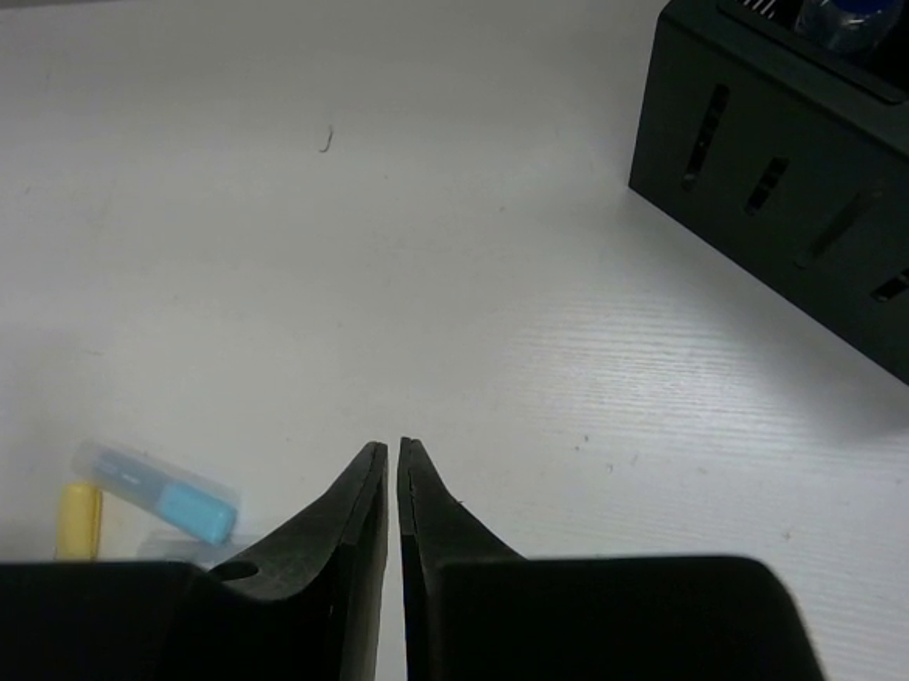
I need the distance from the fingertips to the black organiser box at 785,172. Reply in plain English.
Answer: Straight-line range from the fingertips to the black organiser box at 785,172: 194 millimetres.
